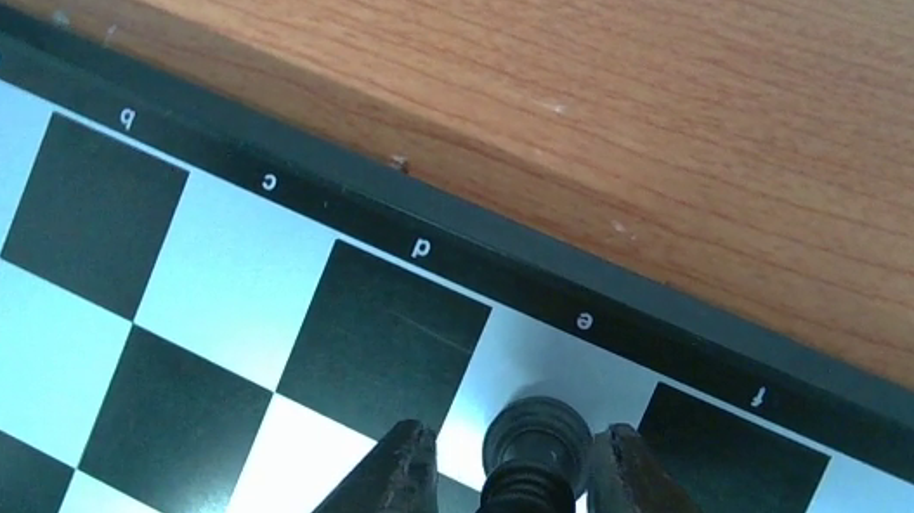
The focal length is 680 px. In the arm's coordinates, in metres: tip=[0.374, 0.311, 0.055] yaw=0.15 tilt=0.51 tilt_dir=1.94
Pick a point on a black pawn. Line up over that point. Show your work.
Black pawn: at (536, 442)
Spot straight below the gripper: (521, 449)
Offset right in the image ≈ 0.001 m
Offset up in the image ≈ -0.003 m
Image right, in the arm's axes = (cos(yaw), sin(yaw)) = (cos(0.15), sin(0.15)) = (0.989, 0.149)
Image up, in the arm's axes = (-sin(yaw), cos(yaw)) = (-0.149, 0.989)
Move = offset right × image right + offset up × image up = 0.001 × (0.989, 0.149) + (-0.003) × (-0.149, 0.989) = (0.001, -0.003) m
Target = tip + move = (0.374, 0.311) + (0.001, -0.003) = (0.375, 0.308) m
Length of the move = √(0.001² + (-0.003)²) = 0.003 m
Lined up before moving (within 0.02 m)? 0.003 < 0.02, so yes
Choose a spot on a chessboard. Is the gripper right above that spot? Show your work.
Chessboard: at (196, 321)
Spot straight below the gripper: (521, 449)
Offset right in the image ≈ -0.065 m
Offset up in the image ≈ 0.014 m
Image right, in the arm's axes = (cos(yaw), sin(yaw)) = (cos(0.15), sin(0.15)) = (0.989, 0.149)
Image up, in the arm's axes = (-sin(yaw), cos(yaw)) = (-0.149, 0.989)
Move = offset right × image right + offset up × image up = -0.065 × (0.989, 0.149) + 0.014 × (-0.149, 0.989) = (-0.066, 0.004) m
Target = tip + move = (0.374, 0.311) + (-0.066, 0.004) = (0.308, 0.315) m
Length of the move = √((-0.066)² + 0.004²) = 0.066 m
Lined up (within 0.02 m)? 0.066 ≥ 0.02, so no
